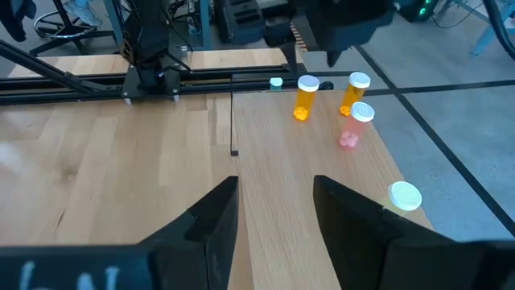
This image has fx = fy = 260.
Query: What's the horizontal offset of the pink bottle located at (356,126) from the tool tip in this view? Answer in inches.
Result: Close to 4.2 inches to the right.
Query: Distance the end effector must still advance to come level with the pink bottle located at (356,126)? Answer in inches.
Result: Approximately 7.6 inches.
